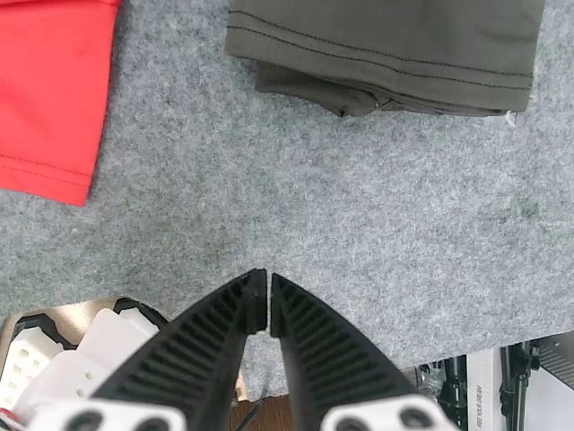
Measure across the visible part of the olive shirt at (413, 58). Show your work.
Actual size ~ 14.2 cm
Edge pixels: (247, 58), (534, 58)
Size in the image = 534 - 247 = 287 px
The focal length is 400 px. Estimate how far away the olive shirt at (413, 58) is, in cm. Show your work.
Distance = focal length * actual size / size in the image = 400 * 14.2 / 287 = 19.8 cm
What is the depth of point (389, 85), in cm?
20.3
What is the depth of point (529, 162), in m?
0.26
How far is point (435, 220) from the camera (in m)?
0.26
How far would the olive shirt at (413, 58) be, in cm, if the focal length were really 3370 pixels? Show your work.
Distance = focal length * actual size / size in the image = 3370 * 14.2 / 287 = 166.7 cm
